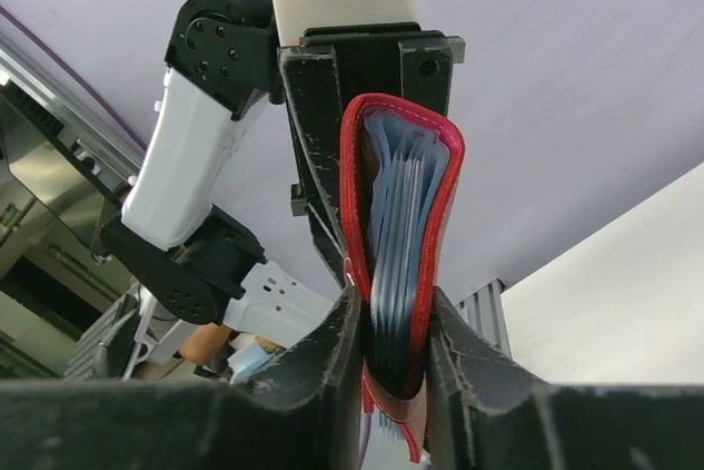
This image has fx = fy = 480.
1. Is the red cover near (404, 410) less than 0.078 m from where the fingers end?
Yes
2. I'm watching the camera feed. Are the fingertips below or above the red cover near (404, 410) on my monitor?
Above
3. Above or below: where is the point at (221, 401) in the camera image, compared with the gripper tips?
Below
